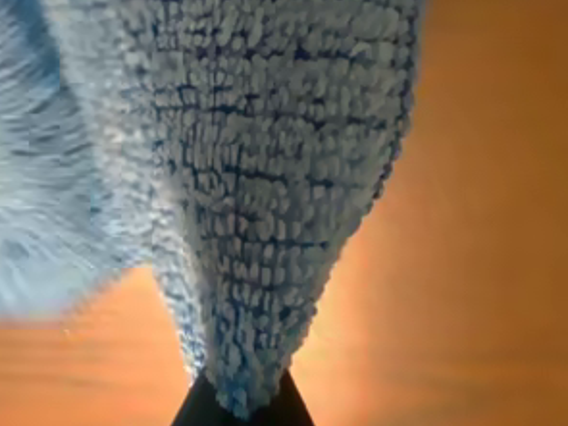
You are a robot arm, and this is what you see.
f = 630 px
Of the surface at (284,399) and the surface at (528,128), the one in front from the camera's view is the surface at (284,399).
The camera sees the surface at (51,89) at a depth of 16.9 centimeters.
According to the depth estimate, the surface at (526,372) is 21.4 centimeters from the camera.
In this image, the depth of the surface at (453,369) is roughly 21.7 centimeters.
